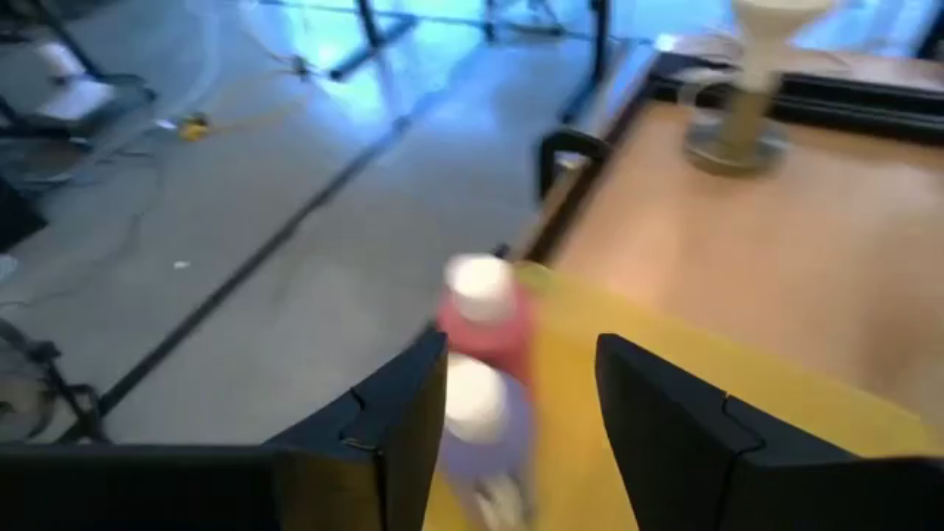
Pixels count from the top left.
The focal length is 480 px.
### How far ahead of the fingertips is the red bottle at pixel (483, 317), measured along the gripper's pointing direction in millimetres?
105 millimetres

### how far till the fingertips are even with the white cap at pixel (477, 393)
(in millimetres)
59 millimetres

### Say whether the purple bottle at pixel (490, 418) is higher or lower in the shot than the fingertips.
lower

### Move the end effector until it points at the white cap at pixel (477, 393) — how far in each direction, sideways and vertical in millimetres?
left by 10 millimetres, down by 51 millimetres

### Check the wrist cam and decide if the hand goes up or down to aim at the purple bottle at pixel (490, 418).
down

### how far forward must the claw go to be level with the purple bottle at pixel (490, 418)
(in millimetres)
57 millimetres

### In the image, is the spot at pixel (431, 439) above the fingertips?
no

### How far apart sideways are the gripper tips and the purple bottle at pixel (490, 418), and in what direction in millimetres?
left by 5 millimetres

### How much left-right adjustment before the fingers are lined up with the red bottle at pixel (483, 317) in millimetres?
left by 7 millimetres

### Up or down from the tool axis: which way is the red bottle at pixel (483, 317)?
down

